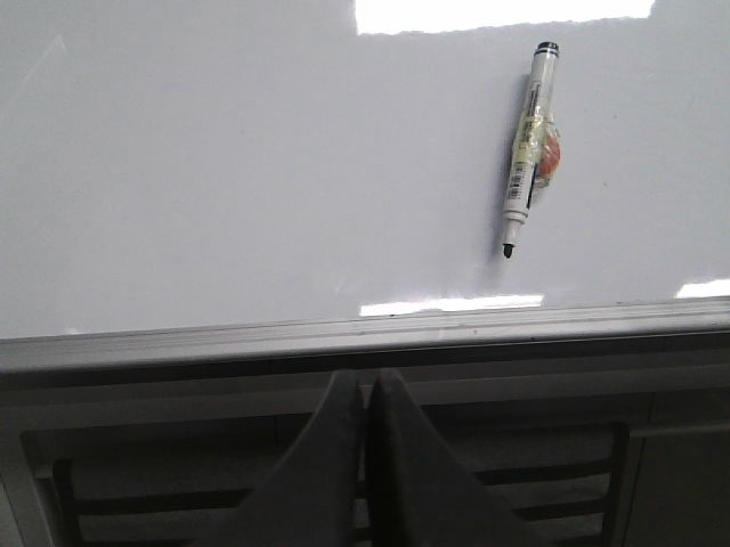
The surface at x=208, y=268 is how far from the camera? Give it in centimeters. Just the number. 32.7
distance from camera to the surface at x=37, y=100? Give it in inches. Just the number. 13.4
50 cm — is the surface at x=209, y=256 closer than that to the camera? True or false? true
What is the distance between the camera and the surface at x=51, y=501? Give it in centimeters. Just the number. 38.6
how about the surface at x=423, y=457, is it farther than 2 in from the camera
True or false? true
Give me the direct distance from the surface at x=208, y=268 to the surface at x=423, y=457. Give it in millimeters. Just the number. 268
